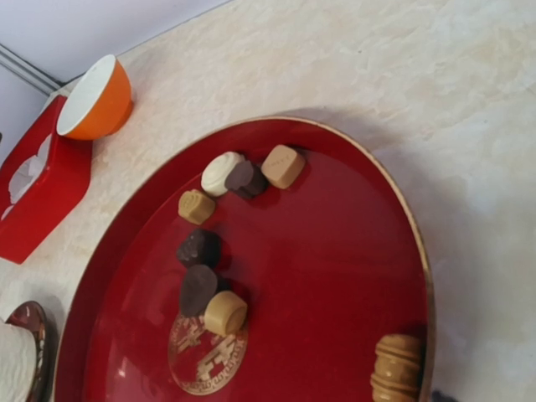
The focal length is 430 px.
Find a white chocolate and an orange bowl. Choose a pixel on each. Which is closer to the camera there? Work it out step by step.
White chocolate: at (214, 175), depth ≈ 30.9 cm
Orange bowl: at (97, 108), depth ≈ 45.4 cm
Comparison: 30.9 < 45.4
Answer: white chocolate
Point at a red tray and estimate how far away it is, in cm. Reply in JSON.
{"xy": [327, 255], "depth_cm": 23.4}
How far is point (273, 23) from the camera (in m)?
0.39
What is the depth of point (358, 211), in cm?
23.3
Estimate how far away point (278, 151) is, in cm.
28.1
